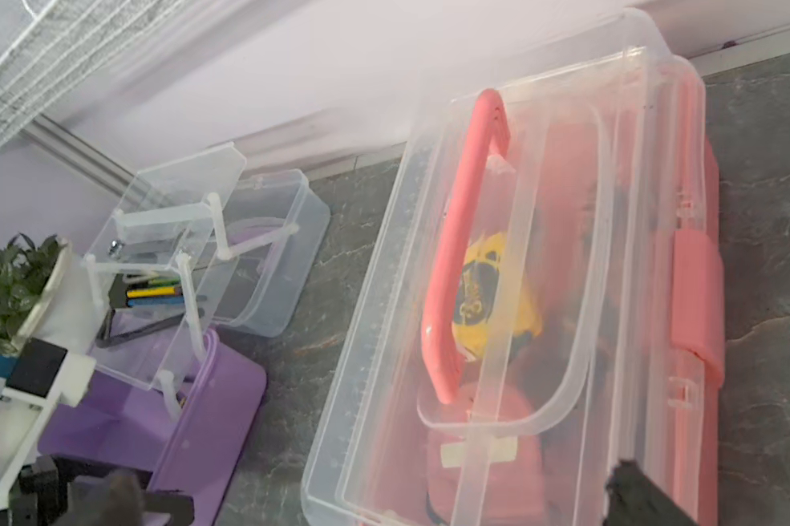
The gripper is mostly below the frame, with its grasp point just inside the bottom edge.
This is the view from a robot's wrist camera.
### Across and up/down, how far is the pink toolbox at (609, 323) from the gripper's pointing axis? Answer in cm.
right by 9.3; down by 4.6

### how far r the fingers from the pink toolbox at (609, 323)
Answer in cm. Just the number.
14.8

